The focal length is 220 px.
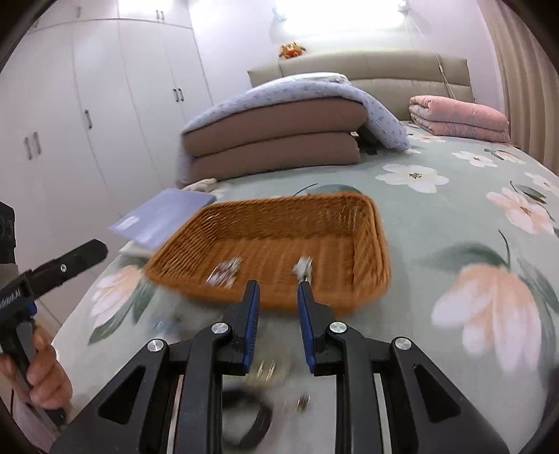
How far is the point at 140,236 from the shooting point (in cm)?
40.2

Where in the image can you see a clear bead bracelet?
(224, 272)

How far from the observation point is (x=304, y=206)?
31.3 cm

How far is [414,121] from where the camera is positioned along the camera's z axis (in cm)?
112.3

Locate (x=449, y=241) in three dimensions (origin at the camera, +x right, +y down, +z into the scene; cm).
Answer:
(25.2, 1.4, 24.2)

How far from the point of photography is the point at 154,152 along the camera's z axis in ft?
4.078

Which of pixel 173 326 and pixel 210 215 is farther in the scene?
pixel 210 215

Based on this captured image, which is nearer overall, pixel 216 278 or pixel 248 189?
pixel 216 278

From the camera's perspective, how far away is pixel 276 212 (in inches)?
12.96

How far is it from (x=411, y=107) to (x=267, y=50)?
1.304m

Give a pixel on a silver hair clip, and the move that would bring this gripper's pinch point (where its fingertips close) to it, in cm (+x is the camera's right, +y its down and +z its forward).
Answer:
(303, 267), offset (2.8, 0.4, 11.8)

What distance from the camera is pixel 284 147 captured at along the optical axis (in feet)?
2.060

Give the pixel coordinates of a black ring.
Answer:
(245, 426)

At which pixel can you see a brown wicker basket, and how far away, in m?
(370, 244), 0.209 m

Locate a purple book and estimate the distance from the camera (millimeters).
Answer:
(164, 217), 473 millimeters

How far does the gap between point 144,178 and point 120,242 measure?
447 mm

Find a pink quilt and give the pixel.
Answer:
[458, 119]

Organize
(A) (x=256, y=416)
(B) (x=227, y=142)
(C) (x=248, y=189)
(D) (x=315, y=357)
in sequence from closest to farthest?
(D) (x=315, y=357)
(A) (x=256, y=416)
(C) (x=248, y=189)
(B) (x=227, y=142)

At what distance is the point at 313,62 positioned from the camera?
123.9 centimetres

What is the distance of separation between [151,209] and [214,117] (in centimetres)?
36.8

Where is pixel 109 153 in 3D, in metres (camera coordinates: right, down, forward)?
(-0.990, -0.465, 0.905)

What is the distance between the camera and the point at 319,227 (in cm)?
31.4

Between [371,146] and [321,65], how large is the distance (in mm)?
1031
